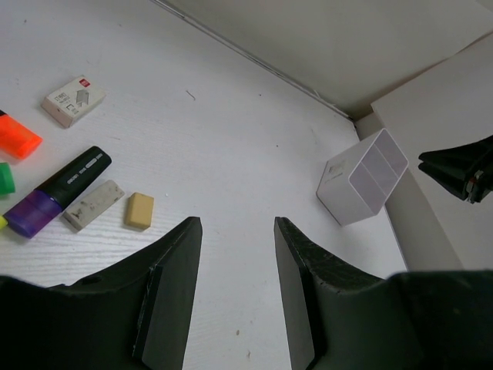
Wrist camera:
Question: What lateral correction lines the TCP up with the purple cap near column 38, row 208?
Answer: Left: 15.9 centimetres

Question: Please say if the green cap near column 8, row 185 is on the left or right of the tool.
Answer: Left

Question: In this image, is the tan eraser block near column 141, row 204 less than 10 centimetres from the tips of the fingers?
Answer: No

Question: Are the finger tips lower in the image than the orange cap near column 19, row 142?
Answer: Yes

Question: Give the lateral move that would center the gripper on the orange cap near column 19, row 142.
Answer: Left: 18.3 centimetres

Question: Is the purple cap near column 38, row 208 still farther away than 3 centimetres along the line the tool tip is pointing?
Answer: Yes

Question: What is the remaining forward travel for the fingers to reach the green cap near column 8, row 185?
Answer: ~6.5 centimetres

